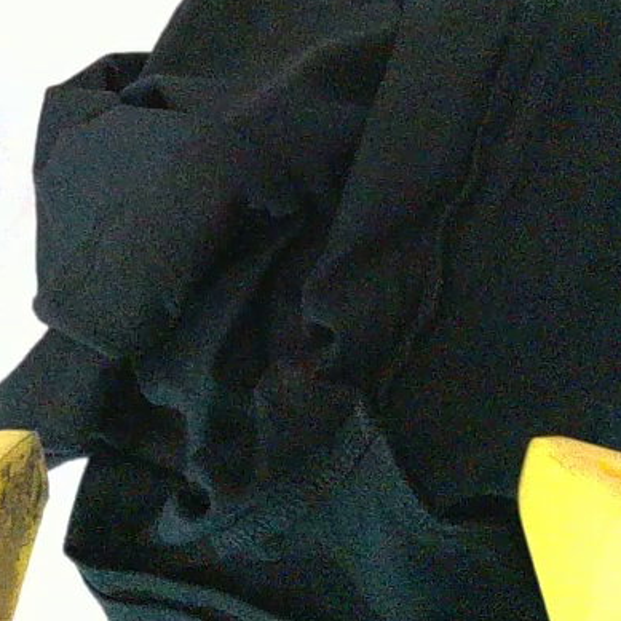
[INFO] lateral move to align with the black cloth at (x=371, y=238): 2.4 cm right
